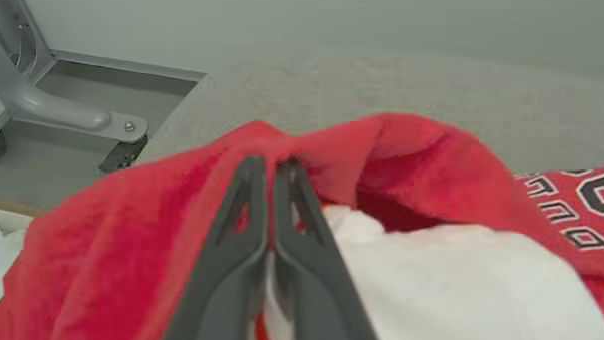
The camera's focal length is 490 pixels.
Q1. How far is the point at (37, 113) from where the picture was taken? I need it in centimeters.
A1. The camera is 66.7 centimeters from the point at (37, 113).

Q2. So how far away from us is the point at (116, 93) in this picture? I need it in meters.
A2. Somewhere near 0.751 meters.

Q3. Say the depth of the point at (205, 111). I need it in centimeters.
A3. Approximately 31.6 centimeters.

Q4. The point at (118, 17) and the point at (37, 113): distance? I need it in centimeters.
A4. The distance is about 18.5 centimeters.

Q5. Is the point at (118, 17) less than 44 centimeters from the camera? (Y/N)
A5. N

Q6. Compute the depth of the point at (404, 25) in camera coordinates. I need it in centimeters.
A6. 55.2 centimeters, roughly.

